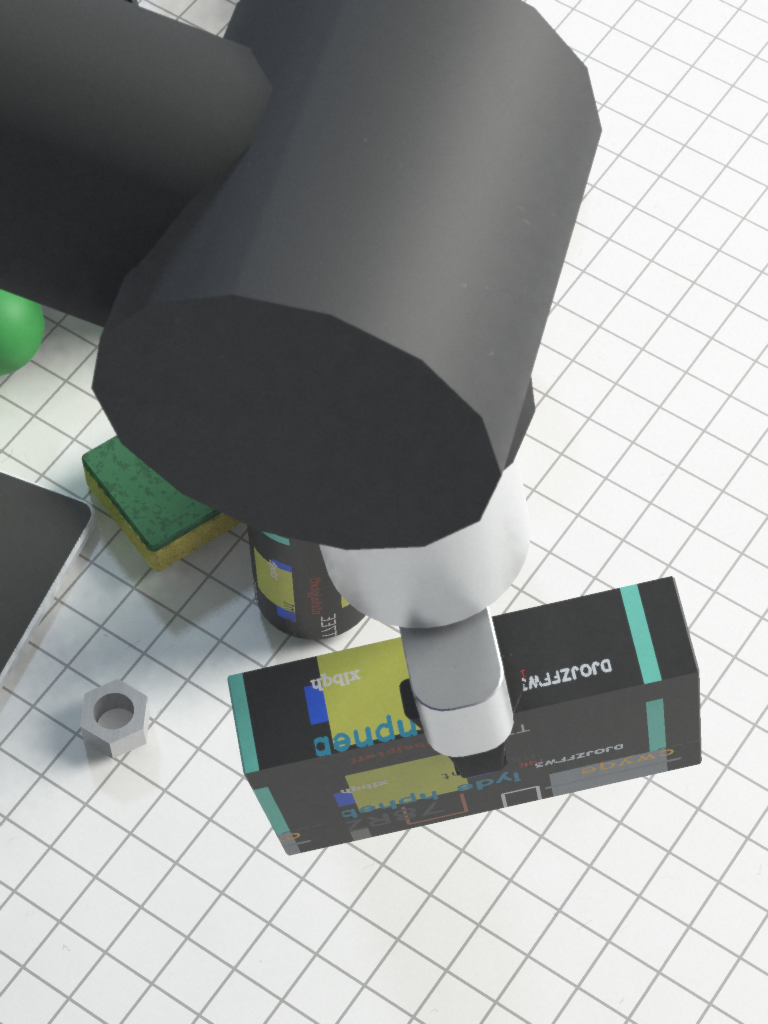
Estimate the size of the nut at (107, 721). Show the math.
Real size ≈ 3.6 cm
Endpoints: (82, 733), (148, 704)
Size in the image = sqrt((148 - 82)^2 + (733 - 704)^2) = 72 px
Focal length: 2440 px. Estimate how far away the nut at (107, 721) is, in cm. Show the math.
Depth = focal length * real size / size in the image = 2440 * 3.6 / 72 = 122.0 cm
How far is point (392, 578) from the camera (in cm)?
73.4
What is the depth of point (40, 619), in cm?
127.8
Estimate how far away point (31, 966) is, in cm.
117.9
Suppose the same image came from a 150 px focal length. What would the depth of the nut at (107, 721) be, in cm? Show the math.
Depth = focal length * real size / size in the image = 150 * 3.6 / 72 = 7.5 cm
